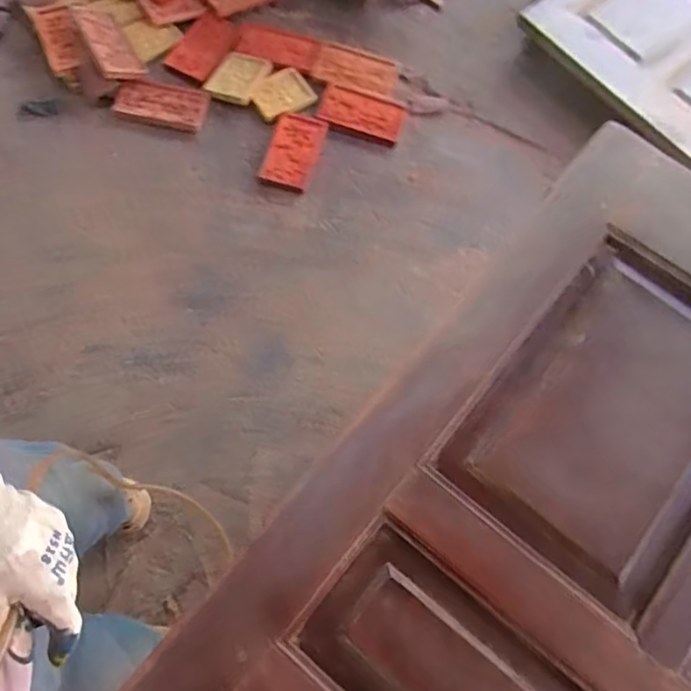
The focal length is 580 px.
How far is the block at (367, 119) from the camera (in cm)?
170.8
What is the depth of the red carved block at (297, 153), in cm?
165.5
